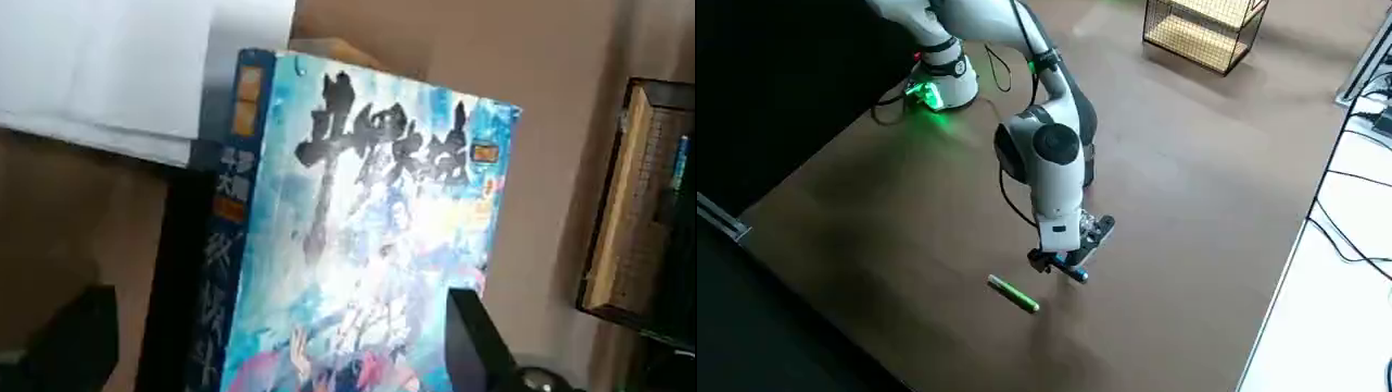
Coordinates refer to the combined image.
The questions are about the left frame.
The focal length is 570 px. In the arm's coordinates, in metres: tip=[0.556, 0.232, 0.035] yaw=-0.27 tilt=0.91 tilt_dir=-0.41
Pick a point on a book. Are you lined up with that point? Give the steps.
Book: at (355, 253)
Going straight down, the gripper lands at: (282, 294)
Gap right in the picture ≈ 0.032 m
Gap up in the picture ≈ 0.002 m
Picture right, in the arm's axes = (cos(yaw), sin(yaw)) = (cos(-0.27), sin(-0.27)) = (0.964, -0.267)
Picture up, in the arm's axes = (-sin(yaw), cos(yaw)) = (0.267, 0.964)
Move = gap right × picture right + gap up × picture up = 0.032 × (0.964, -0.267) + 0.002 × (0.267, 0.964) = (0.031, -0.007) m
Goal = tip + move = (0.556, 0.232) + (0.031, -0.007) = (0.587, 0.225) m
Length of the move = √(0.031² + (-0.007)²) = 0.032 m
Lined up (within 0.02 m)? 0.032 ≥ 0.02, so no
